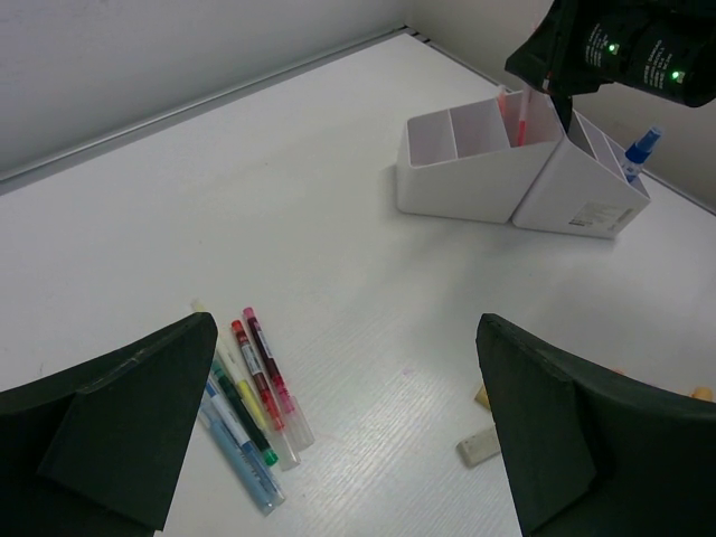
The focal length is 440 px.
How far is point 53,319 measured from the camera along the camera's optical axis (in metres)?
0.390

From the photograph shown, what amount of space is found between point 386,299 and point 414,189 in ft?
0.439

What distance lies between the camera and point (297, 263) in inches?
18.21

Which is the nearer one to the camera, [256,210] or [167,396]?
[167,396]

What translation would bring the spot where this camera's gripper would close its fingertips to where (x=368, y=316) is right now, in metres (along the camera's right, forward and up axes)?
(0.013, 0.288, -0.026)

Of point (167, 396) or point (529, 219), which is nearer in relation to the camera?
point (167, 396)

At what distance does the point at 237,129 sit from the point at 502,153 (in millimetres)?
342

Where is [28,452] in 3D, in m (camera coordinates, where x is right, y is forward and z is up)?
(-0.052, 0.068, -0.028)

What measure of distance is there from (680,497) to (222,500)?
33.5 cm

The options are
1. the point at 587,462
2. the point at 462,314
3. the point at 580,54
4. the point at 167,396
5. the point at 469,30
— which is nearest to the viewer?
the point at 587,462

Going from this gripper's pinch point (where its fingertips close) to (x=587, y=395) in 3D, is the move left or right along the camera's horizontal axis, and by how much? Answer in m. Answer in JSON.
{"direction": "right", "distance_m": 0.047}

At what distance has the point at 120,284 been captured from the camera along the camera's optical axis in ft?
1.375

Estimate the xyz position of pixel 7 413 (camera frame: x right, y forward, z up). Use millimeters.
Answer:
(-55, 67, -22)

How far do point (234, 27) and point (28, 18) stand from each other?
25.2 centimetres

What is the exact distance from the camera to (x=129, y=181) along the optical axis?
49.8 centimetres

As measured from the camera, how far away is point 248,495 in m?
0.330

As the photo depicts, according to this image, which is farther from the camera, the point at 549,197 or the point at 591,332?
the point at 549,197

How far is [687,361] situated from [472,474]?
0.281 metres

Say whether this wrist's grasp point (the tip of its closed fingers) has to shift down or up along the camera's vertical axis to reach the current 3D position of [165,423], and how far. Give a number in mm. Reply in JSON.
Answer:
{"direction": "down", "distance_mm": 23}

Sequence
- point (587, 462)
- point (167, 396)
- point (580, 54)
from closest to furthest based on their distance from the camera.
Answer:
point (587, 462) < point (167, 396) < point (580, 54)

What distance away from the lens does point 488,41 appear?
0.802 metres

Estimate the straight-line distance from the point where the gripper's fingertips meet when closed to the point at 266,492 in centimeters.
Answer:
24.3

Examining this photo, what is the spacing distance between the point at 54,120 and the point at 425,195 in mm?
456

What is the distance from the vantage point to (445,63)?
29.84 inches

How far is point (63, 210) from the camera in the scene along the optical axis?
18.14 inches

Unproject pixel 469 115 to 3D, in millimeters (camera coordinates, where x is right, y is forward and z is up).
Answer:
(129, 517, 188)

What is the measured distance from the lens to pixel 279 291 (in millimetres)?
440
